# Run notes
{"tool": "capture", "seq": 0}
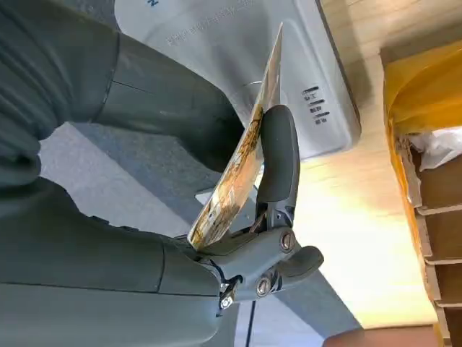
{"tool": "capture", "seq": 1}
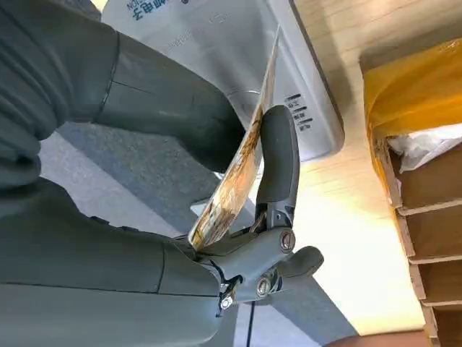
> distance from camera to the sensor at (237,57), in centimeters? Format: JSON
{"value_cm": 15.0}
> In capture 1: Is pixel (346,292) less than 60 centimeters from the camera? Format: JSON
{"value": true}
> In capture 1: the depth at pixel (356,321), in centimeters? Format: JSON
{"value_cm": 42.2}
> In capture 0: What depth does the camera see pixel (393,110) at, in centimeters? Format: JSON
{"value_cm": 13.5}
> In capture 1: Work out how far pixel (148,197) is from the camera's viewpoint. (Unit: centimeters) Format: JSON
{"value_cm": 159.4}
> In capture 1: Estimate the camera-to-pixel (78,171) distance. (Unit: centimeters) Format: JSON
{"value_cm": 154.9}
